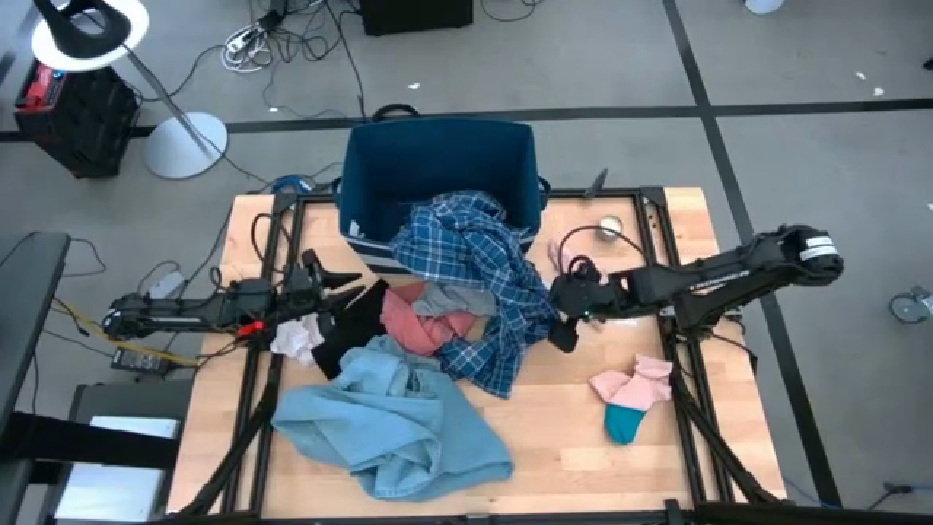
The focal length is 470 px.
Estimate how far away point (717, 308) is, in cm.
86.0
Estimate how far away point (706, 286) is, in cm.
74.8
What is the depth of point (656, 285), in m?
0.77
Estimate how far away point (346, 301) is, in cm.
89.6
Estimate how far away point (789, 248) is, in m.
0.73
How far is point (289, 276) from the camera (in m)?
0.85
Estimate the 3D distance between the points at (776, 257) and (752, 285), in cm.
12.7
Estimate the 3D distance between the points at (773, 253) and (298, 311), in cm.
79.7
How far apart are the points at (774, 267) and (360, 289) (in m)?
0.69
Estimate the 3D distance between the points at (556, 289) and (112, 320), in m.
0.86
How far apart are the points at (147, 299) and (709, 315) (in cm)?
105.7
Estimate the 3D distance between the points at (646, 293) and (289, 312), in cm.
63.6
